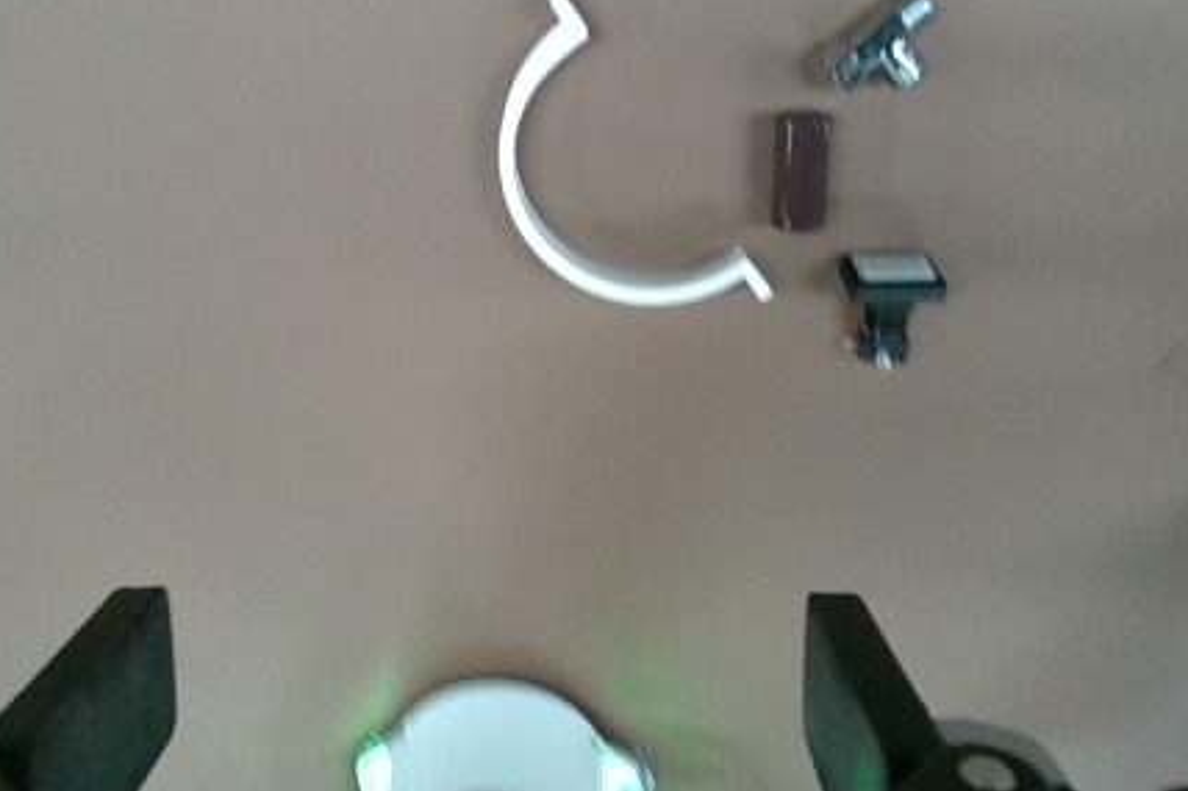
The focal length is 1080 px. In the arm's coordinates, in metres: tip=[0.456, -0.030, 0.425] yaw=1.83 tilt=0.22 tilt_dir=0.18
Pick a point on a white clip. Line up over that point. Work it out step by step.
White clip: pixel (514, 151)
Going straight down, the gripper lands at: (548, 118)
Offset right in the image ≈ -0.018 m
Offset up in the image ≈ -0.017 m
Image right, in the arm's axes = (cos(yaw), sin(yaw)) = (cos(1.83), sin(1.83)) = (-0.256, 0.967)
Image up, in the arm's axes = (-sin(yaw), cos(yaw)) = (-0.967, -0.256)
Move = offset right * image right + offset up * image up = -0.018 * (-0.256, 0.967) + (-0.017) * (-0.967, -0.256) = (0.021, -0.013) m
Target = tip + move = (0.456, -0.030) + (0.021, -0.013) = (0.477, -0.043) m
Length of the move = sqrt(0.021^2 + (-0.013)^2) = 0.025 m
Lined up before the move (within 0.02 m)? 0.025 >= 0.02, so no
